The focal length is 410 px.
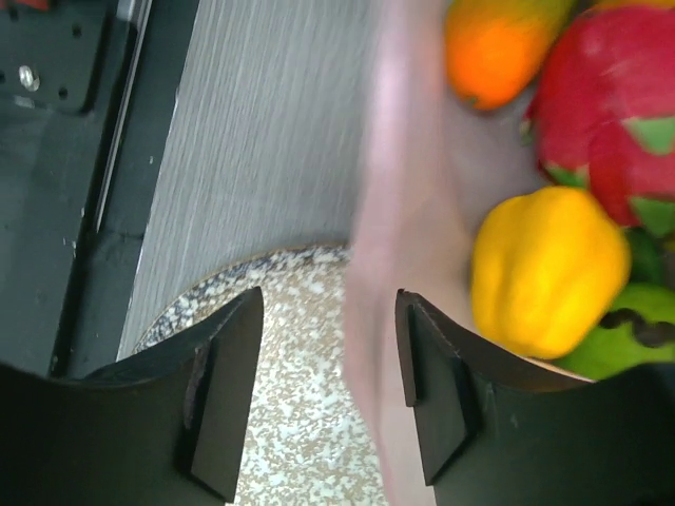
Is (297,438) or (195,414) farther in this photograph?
(297,438)

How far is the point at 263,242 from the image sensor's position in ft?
0.905

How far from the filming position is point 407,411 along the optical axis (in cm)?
27.3

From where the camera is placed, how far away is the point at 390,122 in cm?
27.2

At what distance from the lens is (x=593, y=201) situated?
0.206 metres

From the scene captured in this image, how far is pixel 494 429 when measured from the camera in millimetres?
64

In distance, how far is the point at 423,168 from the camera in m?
0.272

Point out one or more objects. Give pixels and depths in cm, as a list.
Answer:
- plate (307, 423): 27.4 cm
- fruits (591, 158): 20.0 cm
- dragon fruit (612, 95): 18.5 cm
- bag (406, 211): 27.0 cm

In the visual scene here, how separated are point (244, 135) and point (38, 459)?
252 mm

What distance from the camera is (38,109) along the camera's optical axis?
27.0 cm

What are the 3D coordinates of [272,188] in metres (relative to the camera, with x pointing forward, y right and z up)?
(0.275, -0.044, 0.043)

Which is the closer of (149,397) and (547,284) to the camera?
(149,397)

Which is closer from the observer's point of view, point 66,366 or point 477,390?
point 477,390

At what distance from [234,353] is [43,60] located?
272mm

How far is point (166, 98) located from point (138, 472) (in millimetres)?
267

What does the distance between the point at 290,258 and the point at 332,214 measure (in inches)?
1.62

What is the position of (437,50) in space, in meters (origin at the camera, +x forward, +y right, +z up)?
(0.266, 0.064, 0.131)

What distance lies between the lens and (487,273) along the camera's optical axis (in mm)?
234
